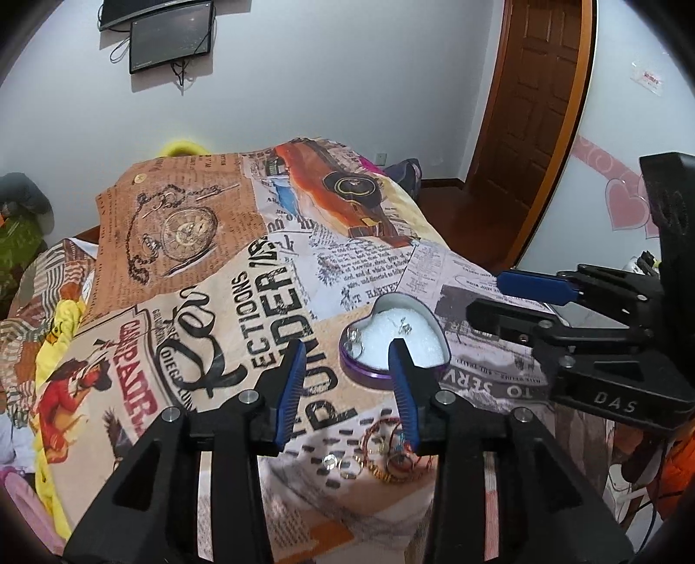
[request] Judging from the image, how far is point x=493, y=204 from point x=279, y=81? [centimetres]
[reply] That's roughly 169.4 cm.
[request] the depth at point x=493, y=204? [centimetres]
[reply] Depth: 178.4 cm.
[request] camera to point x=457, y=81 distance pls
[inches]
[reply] About 53.9 in.
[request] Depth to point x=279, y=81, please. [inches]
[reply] Approximately 40.0 in.
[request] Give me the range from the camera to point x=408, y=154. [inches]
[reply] I'd say 66.8 in.
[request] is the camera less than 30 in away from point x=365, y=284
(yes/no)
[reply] yes
